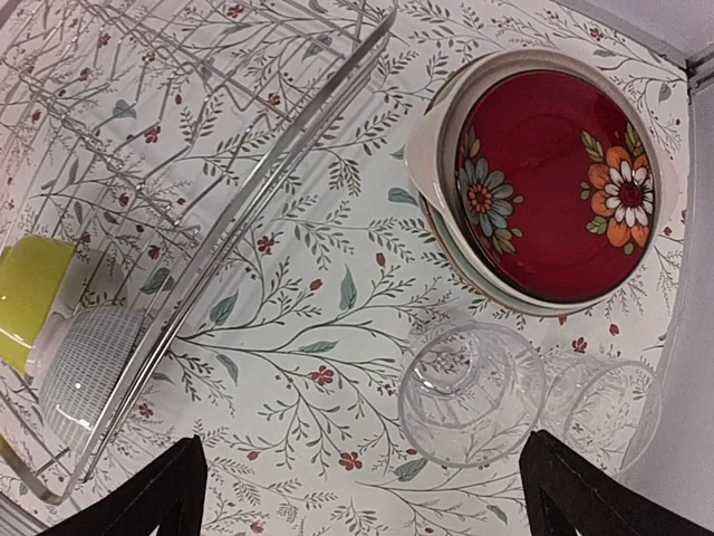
Which way, up or down in the image, would the dark red plate at (553,175) have to slide to end up at the dish rack at (288,61)? -> Up.
Keeping the dark red plate at (553,175) where it is, which way must the dish rack at (288,61) be moved to reach it, right or left? -> Right.
Determine whether a 41 centimeters forward translation of the gripper leaves the fingertips short of the point level with the dark red plate at (553,175). Answer yes or no. -> No.
Does forward motion of 60 centimeters put the gripper's fingertips on the far side of the point level with the dish rack at (288,61)? Answer yes or no. -> Yes.
